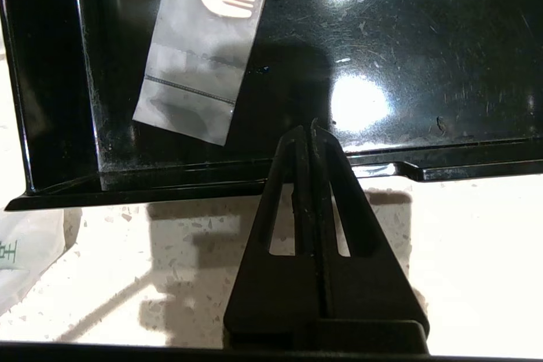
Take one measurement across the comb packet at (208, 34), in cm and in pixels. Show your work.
True size ≈ 4.0 cm
Endpoints: (156, 20), (252, 46)
Size in the image = √((252 - 156)² + (46 - 20)²) = 99 px
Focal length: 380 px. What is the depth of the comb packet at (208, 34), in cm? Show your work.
Depth = focal length · true size / size in the image = 380 · 4.0 / 99 = 15.4 cm
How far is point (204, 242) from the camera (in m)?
0.169
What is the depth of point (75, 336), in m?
0.173
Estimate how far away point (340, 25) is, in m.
0.151
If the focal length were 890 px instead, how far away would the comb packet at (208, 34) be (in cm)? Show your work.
Depth = focal length · true size / size in the image = 890 · 4.0 / 99 = 36.0 cm
